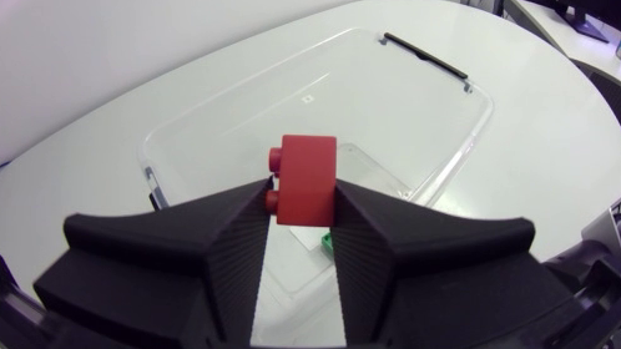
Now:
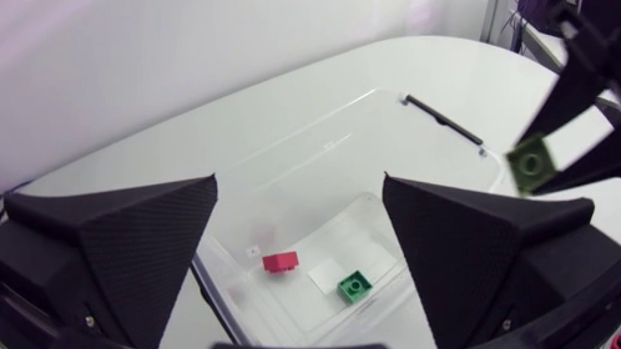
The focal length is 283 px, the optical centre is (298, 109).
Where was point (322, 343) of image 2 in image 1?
[308, 306]
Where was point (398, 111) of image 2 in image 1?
[377, 49]
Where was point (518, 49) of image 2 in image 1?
[499, 14]
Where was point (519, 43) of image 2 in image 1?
[500, 9]
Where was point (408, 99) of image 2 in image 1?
[386, 36]
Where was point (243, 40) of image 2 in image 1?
out of view
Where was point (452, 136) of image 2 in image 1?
[434, 72]
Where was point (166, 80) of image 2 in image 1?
[140, 43]
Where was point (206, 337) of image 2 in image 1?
hidden
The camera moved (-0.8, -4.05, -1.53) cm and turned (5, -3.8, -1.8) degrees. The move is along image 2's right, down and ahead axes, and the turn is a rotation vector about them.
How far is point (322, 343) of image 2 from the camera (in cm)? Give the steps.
In image 1: (308, 306)
Lens distortion: too large to triangulate
Depth by eye ≈ 24.9 cm
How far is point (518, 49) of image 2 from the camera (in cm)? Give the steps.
In image 1: (499, 14)
Lens distortion: too large to triangulate
Depth by eye ≈ 116.9 cm
